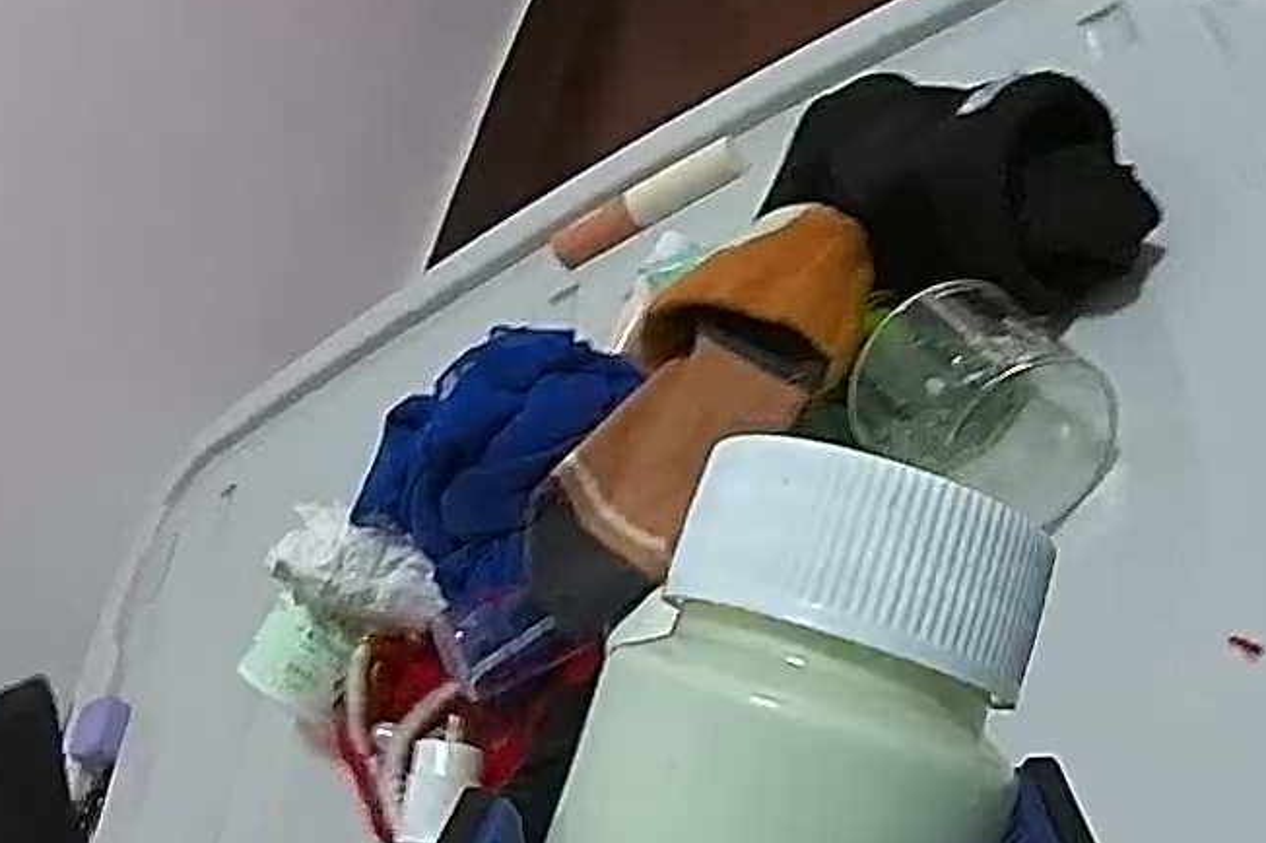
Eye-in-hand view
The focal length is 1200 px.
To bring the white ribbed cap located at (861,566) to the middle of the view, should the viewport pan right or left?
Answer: right
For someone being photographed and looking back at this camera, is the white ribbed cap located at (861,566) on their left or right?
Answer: left
